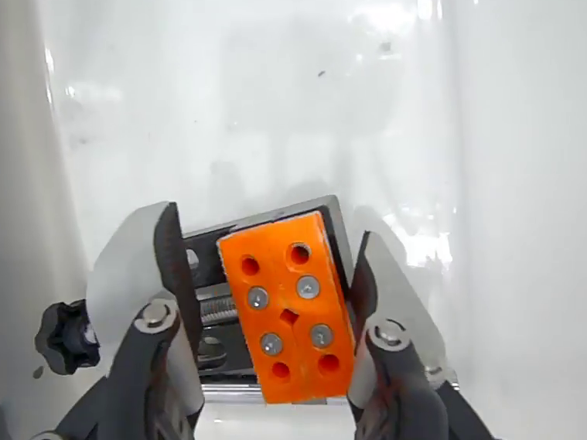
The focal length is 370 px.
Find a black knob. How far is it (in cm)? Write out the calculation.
Location: (64, 343)
Edge pixels: (55, 304), (75, 372)
Size in pixels = sqrt((75 - 55)^2 + (372 - 304)^2) = 71 px
True size: about 2.8 cm
Depth = focal length * true size / size in pixels = 370 * 2.8 / 71 = 14.6 cm
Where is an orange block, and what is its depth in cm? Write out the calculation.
Location: (284, 307)
Edge pixels: (269, 222), (322, 398)
Size in pixels = sqrt((322 - 269)^2 + (398 - 222)^2) = 184 px
True size: about 5.7 cm
Depth = focal length * true size / size in pixels = 370 * 5.7 / 184 = 11.5 cm
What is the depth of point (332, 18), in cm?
13.6
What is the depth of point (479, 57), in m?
0.126
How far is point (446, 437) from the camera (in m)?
0.068
